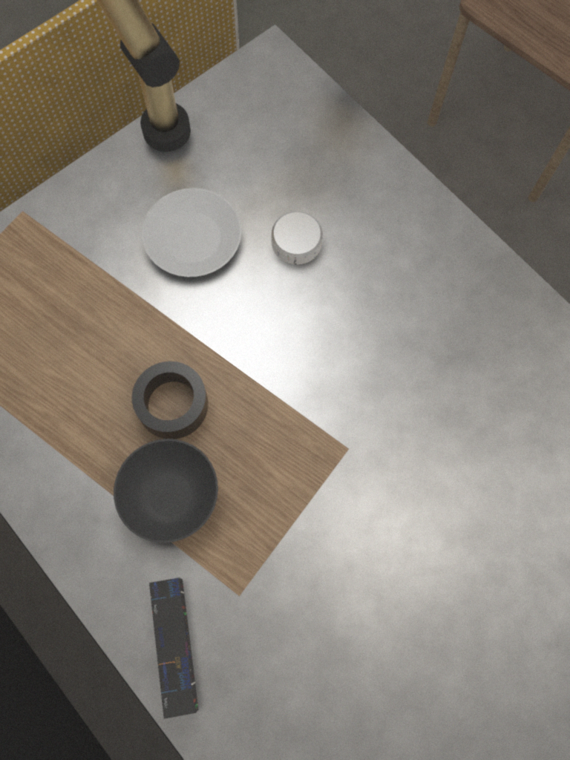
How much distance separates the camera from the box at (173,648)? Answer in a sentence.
It's roughly 1.04 metres from the lens.

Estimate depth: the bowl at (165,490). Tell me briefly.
1.14 metres.

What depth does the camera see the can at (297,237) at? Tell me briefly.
Somewhere near 1.24 metres.

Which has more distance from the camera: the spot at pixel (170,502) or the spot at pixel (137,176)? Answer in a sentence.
The spot at pixel (137,176) is further away.

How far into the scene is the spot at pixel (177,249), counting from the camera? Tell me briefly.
Maybe 1.26 metres.

